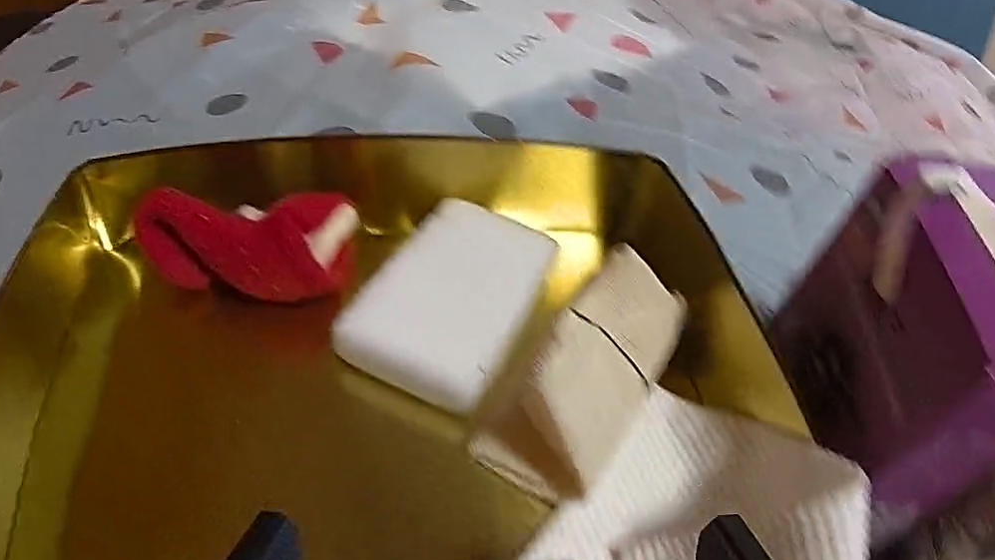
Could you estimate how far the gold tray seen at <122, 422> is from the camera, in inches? ~7.8 inches.
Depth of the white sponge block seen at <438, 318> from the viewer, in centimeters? ~22.2 centimeters.
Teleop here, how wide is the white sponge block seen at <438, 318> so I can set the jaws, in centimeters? ~5.8 centimeters.
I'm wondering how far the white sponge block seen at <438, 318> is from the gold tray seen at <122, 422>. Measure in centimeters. ~12.8 centimeters.
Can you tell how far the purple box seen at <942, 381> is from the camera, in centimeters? ~14.4 centimeters.
